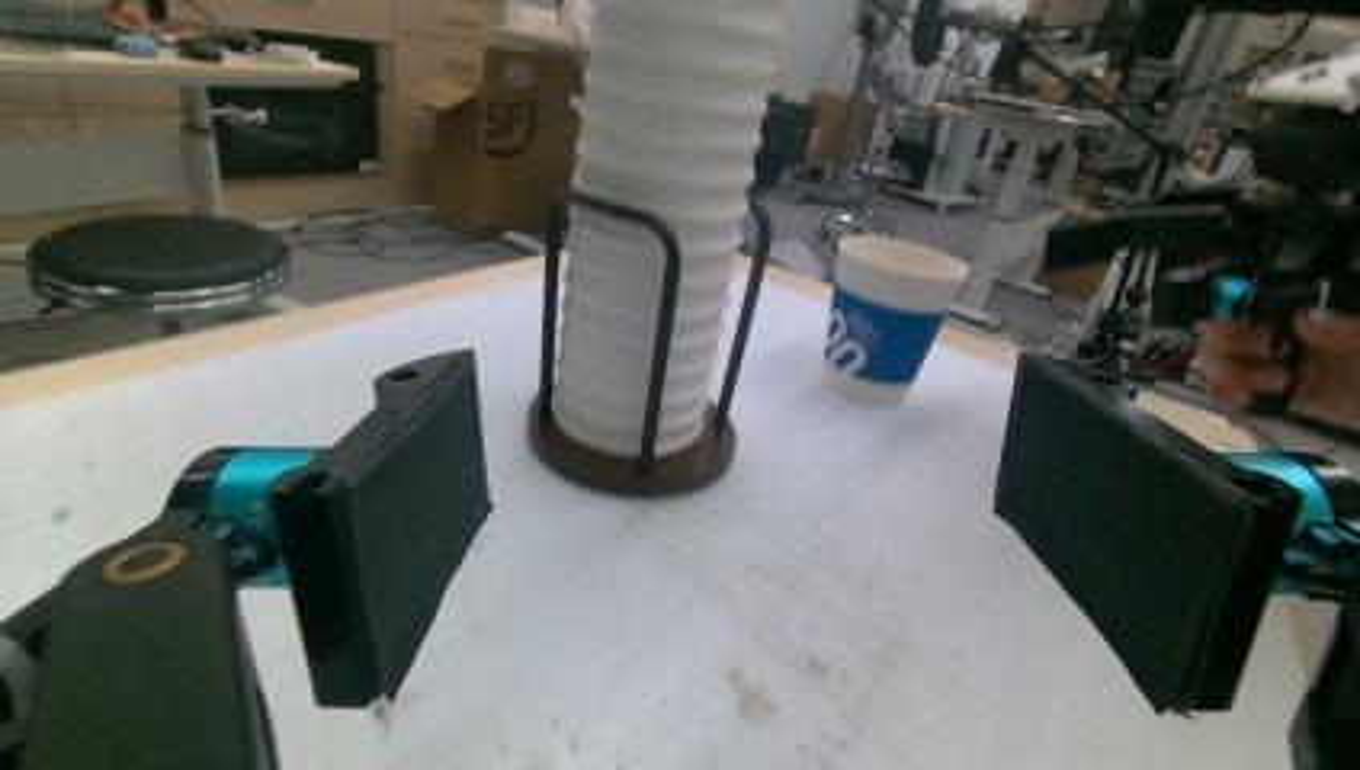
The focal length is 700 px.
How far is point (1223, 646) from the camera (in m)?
0.07
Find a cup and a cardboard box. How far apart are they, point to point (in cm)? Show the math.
Cup: at (899, 280), depth ≈ 40.2 cm
Cardboard box: at (508, 120), depth ≈ 244.7 cm
Gap across the image ≈ 113.8 cm
Depth gap = 244.7 - 40.2 = 204.5 cm
Distance = sqrt(gap across the image^2 + depth gap^2) = sqrt(113.8^2 + 204.5^2) = 234.0 cm
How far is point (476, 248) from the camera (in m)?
2.48
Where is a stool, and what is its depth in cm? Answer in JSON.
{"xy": [168, 264], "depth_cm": 97.4}
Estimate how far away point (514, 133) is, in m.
2.48
